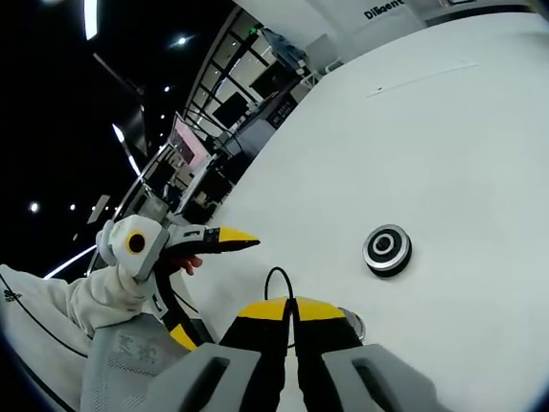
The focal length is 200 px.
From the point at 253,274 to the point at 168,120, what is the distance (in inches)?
217.40

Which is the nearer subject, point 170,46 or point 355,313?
point 355,313

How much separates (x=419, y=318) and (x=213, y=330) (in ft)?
0.959

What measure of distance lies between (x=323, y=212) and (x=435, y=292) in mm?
180

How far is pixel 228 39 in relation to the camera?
9.112 ft

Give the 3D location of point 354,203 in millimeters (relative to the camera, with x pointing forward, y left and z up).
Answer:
(231, -97, 3)

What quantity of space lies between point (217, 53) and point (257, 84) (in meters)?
1.297

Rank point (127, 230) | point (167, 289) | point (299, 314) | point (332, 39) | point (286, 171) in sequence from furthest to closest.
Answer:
point (332, 39) > point (286, 171) > point (167, 289) > point (127, 230) > point (299, 314)

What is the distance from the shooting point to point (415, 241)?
0.143 metres

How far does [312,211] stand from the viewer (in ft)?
0.937

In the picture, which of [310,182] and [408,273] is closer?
[408,273]

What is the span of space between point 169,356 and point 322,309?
301 millimetres

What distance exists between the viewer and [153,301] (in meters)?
0.197

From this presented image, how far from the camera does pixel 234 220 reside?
495mm

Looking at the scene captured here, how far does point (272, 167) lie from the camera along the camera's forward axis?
53.9 centimetres

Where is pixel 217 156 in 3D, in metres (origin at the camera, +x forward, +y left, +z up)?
(0.752, 0.225, 0.191)

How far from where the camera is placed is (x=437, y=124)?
7.37 inches

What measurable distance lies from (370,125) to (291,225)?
224mm

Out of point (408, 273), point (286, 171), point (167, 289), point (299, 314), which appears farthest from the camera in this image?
point (286, 171)

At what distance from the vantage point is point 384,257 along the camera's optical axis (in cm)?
14.3

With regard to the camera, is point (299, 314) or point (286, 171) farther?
point (286, 171)

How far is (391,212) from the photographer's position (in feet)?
0.598

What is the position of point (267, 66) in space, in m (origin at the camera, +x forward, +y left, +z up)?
(3.025, 0.154, 2.498)
